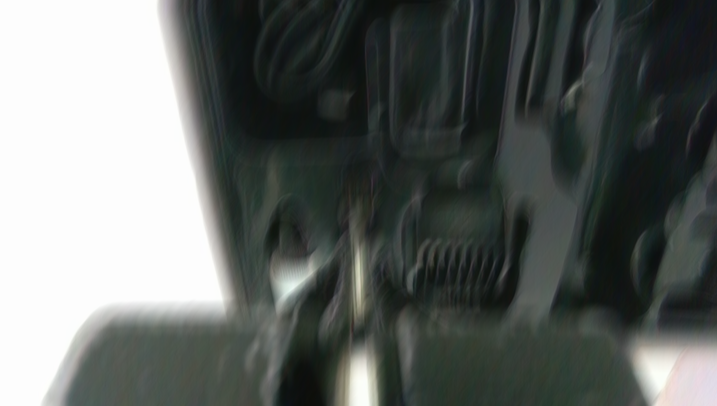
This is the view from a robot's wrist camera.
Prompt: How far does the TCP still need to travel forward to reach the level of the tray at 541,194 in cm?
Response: 1.4 cm.

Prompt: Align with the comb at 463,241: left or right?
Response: Right.

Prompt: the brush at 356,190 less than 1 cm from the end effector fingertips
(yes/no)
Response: No.

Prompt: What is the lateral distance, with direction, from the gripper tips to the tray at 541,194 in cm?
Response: Right: 7.3 cm.

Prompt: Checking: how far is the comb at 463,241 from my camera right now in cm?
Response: 15.7 cm.

